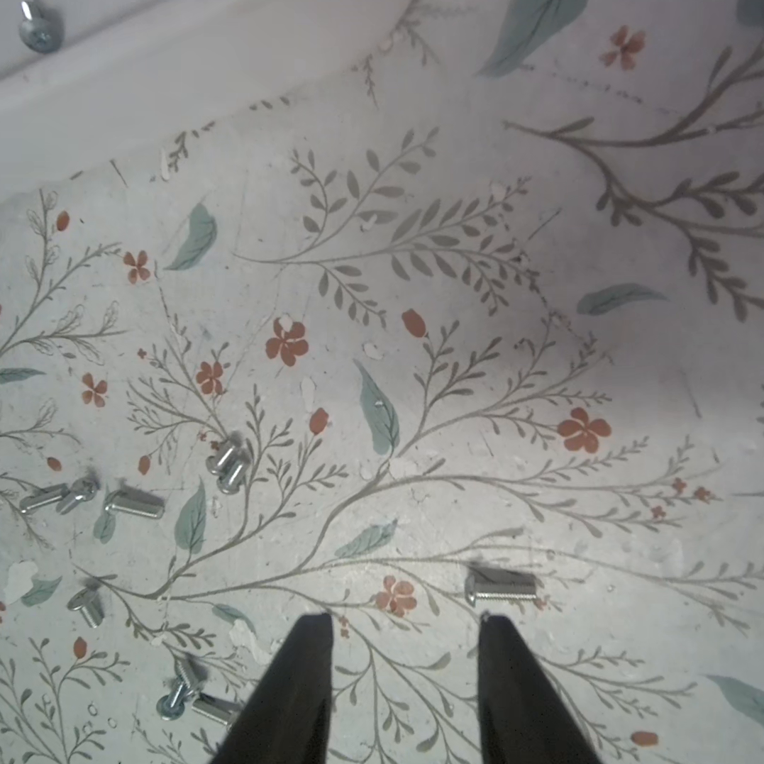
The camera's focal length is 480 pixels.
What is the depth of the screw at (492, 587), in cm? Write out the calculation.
Real span: about 2.4 cm
Edges: (464, 587), (536, 587)
Span in the image = 536 - 464 = 72 px
Depth = focal length * real span / span in the image = 480 * 2.4 / 72 = 16.0 cm
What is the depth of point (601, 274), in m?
0.14
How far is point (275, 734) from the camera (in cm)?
6.4
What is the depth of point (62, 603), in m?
0.23
